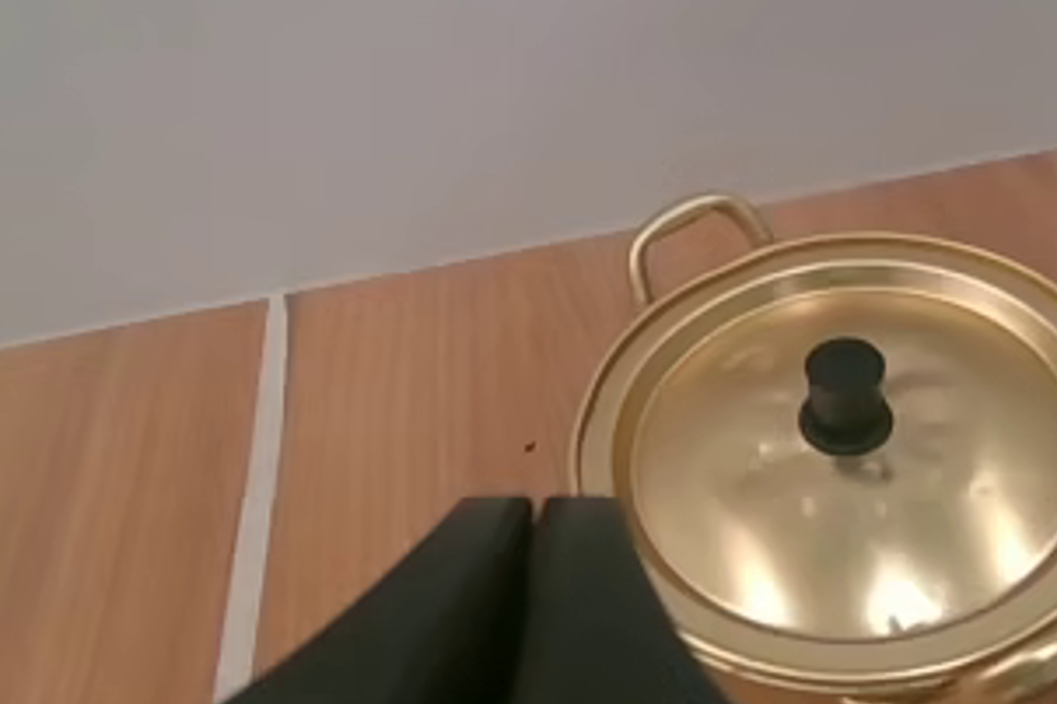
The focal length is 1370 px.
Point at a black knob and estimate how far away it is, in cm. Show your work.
Pixel: (845, 418)
Edge pixels: (845, 337), (845, 457)
Size in pixels = 457 − 337 = 120 px
Actual size ≈ 3.4 cm
Distance = focal length × actual size / size in pixels = 1370 × 3.4 / 120 = 38.8 cm
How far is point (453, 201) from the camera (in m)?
0.583
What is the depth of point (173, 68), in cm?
52.3
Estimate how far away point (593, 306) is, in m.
0.567
